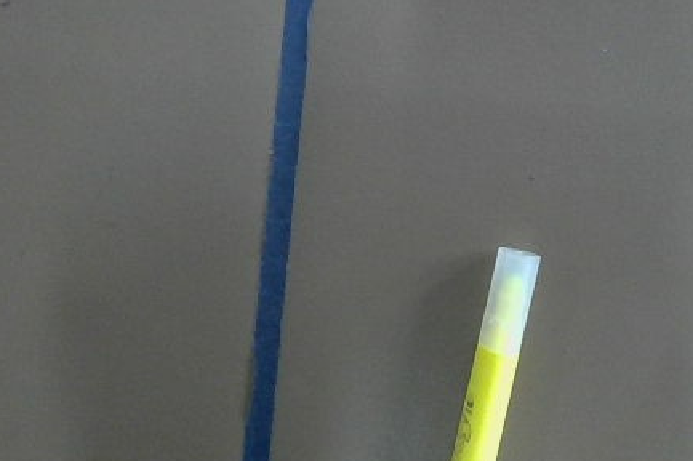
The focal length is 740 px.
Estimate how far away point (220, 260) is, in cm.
27.5
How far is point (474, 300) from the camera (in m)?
0.28
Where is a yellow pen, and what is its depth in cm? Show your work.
Location: (482, 421)
Edges: (471, 377), (511, 387)
Apparent size = √((511 − 471)² + (387 − 377)²) = 41 px
Physical size ≈ 1.5 cm
Depth = focal length × physical size / apparent size = 740 × 1.5 / 41 = 27.1 cm
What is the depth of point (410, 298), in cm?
27.6
